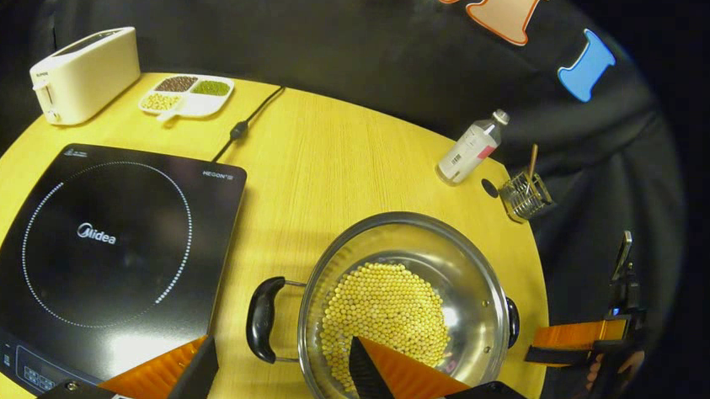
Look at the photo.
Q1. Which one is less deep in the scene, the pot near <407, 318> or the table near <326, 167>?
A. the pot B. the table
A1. A

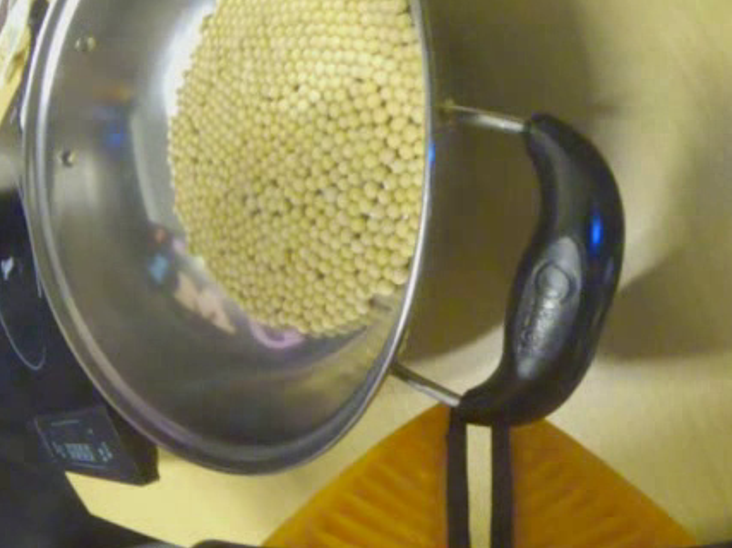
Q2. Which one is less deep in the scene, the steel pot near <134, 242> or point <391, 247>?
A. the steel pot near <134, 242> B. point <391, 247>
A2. B

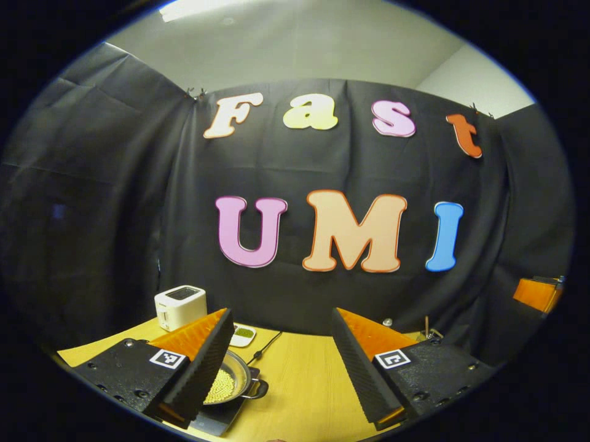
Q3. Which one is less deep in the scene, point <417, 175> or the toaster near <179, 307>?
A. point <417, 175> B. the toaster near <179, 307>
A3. B

